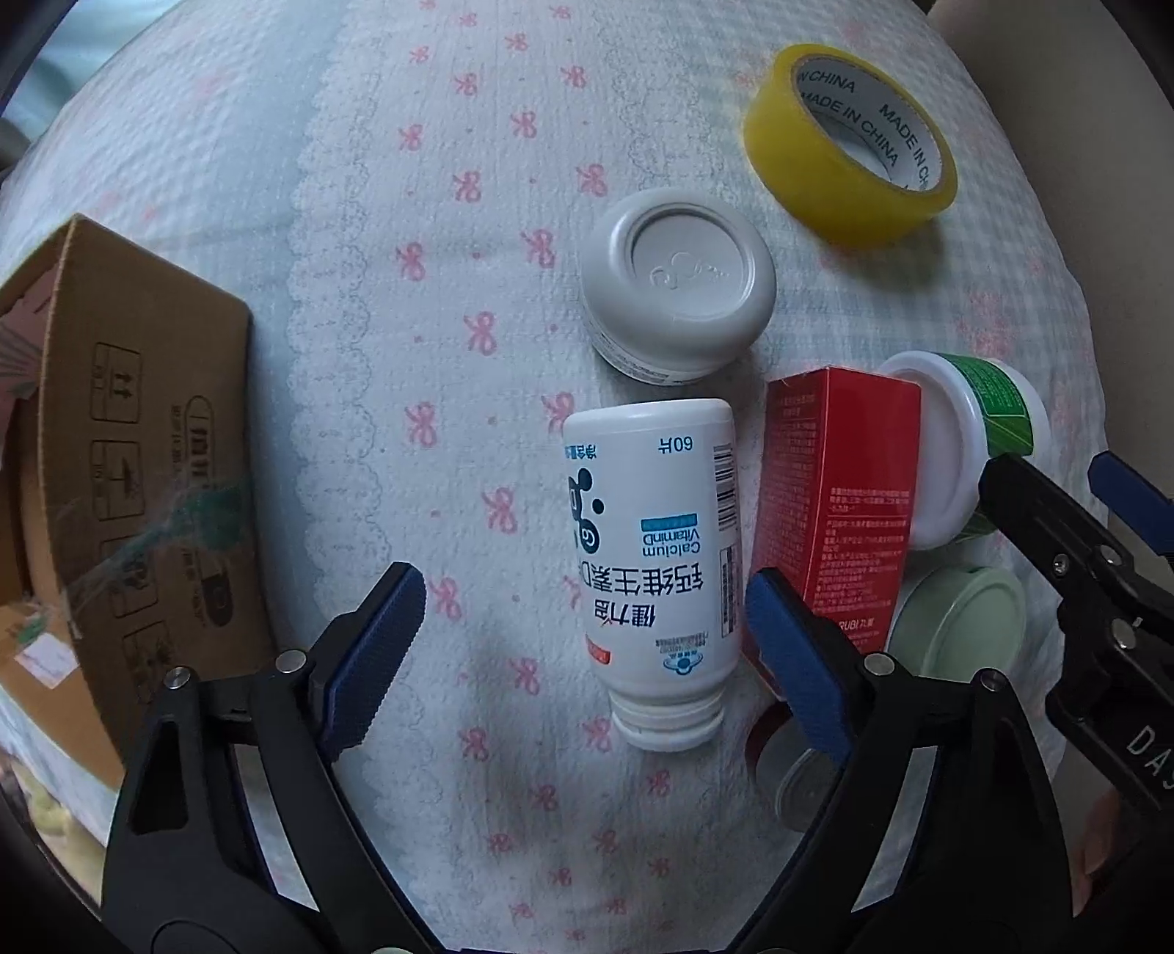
I'm curious how wide the white plastic pill bottle at (654, 472) is. I need it in centimetres.
Answer:
approx. 4.3 centimeters
Please estimate how far the box at (841, 432) lies from the white plastic pill bottle at (654, 472). I need it in centimetres.
Answer:
approx. 5.7 centimeters
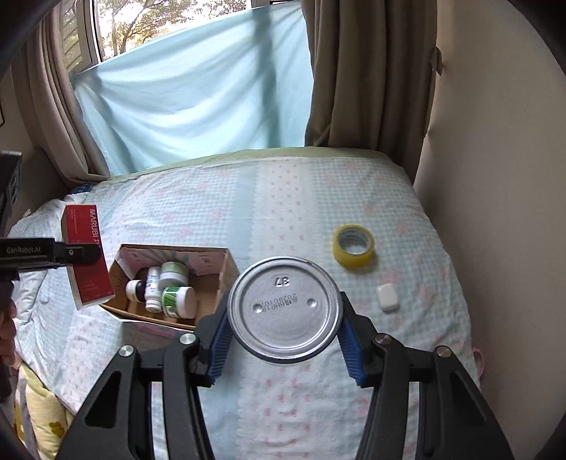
I'm curious how wide the metal can at (283, 304) is. I need it in centimetres.
Answer:
approx. 5.0 centimeters
Please estimate how far the tape roll at (352, 241) lies from the pale blue cloth at (229, 83). I need it in centimetres.
Answer:
approx. 83.0 centimeters
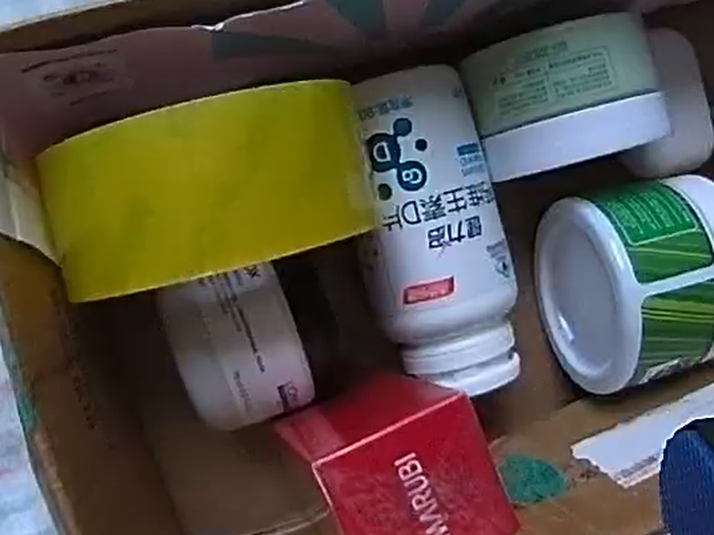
I'm curious how wide the yellow tape roll at (255, 175) is. I need it in centimetres.
Answer:
approx. 4.0 centimeters
Please estimate how far the yellow tape roll at (255, 175) lies from the red packet at (396, 451). I need it in centimetres.
Answer:
approx. 7.3 centimeters
